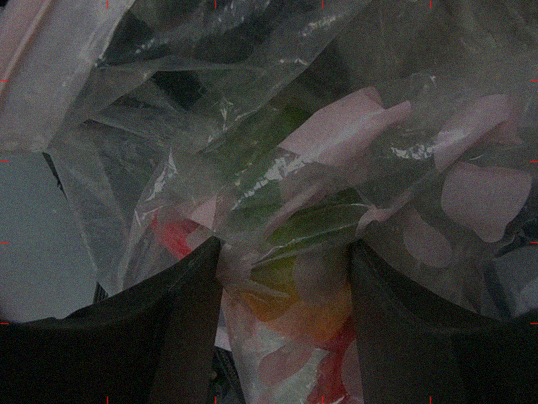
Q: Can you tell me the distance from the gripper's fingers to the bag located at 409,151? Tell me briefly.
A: 65 millimeters in a straight line.
